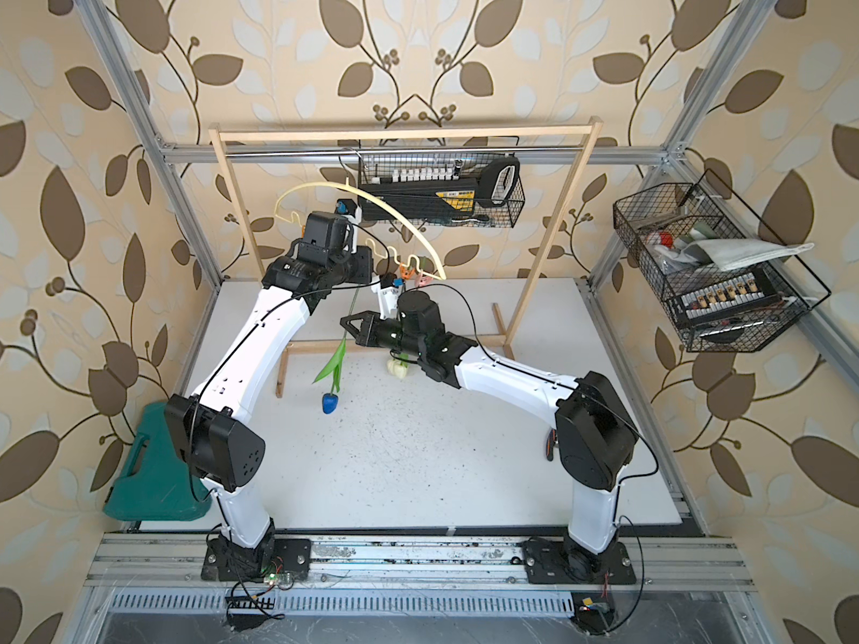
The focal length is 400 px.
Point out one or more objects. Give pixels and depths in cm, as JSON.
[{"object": "bit set box", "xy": [749, 290], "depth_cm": 66.3}, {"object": "white paper in basket", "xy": [728, 253], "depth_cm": 64.5}]
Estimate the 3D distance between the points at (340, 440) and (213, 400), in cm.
49.7
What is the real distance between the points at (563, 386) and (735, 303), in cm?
40.0
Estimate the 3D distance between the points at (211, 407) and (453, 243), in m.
0.869
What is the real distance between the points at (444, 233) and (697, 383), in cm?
69.9
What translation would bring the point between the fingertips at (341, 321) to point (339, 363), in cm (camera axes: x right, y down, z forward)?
-0.4, 8.6, -0.4
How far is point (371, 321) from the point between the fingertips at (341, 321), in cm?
11.3
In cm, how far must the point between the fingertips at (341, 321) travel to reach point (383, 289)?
12.0
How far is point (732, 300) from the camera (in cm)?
67.3
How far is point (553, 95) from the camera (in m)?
0.848
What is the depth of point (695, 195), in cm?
83.3
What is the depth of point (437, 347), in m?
0.700
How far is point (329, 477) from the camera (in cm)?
86.1
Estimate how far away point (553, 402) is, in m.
0.511
